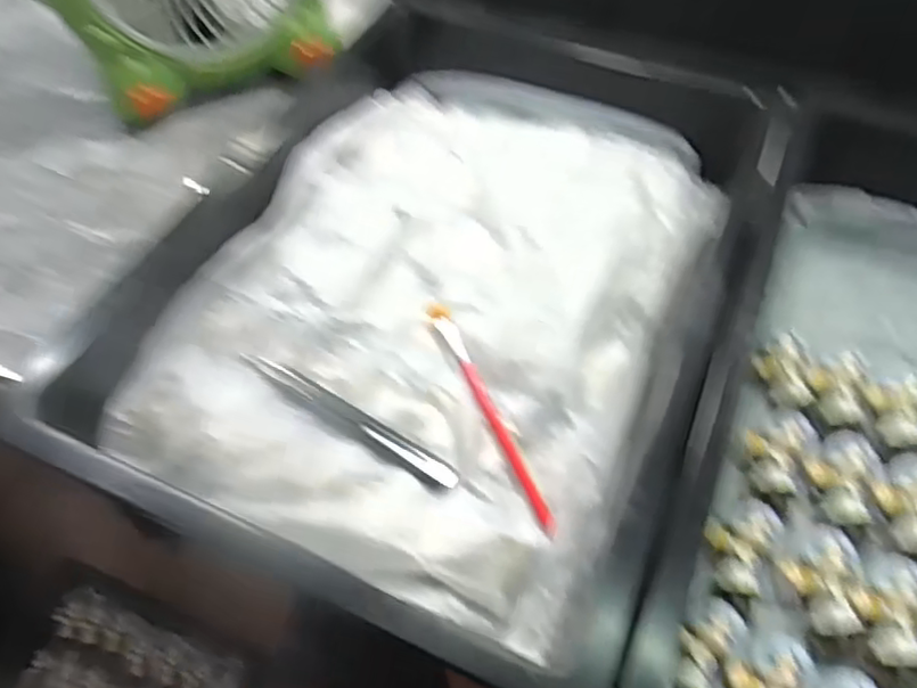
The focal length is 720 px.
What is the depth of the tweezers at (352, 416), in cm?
41.9
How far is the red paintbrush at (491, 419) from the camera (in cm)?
41.4
